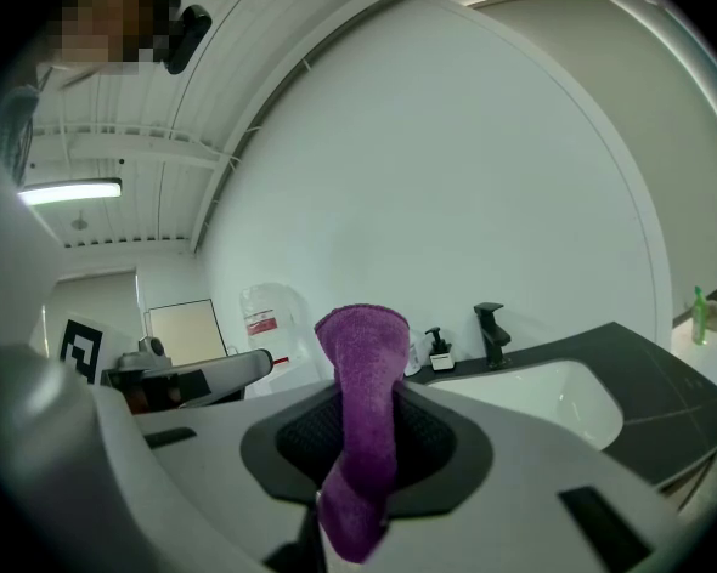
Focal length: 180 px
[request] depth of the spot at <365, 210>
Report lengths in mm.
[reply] 705 millimeters from the camera.
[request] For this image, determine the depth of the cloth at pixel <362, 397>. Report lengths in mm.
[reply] Estimated at 80 millimeters.
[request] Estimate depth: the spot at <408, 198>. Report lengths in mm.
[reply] It's roughly 598 millimeters from the lens.
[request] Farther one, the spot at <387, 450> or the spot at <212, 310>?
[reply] Farther: the spot at <212, 310>
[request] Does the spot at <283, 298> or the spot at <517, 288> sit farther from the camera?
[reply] The spot at <283, 298> is the more distant one.
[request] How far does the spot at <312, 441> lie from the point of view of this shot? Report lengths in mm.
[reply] The camera is 64 millimeters from the spot at <312, 441>.
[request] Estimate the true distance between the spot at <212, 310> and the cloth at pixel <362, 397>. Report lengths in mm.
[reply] roughly 2955 millimeters
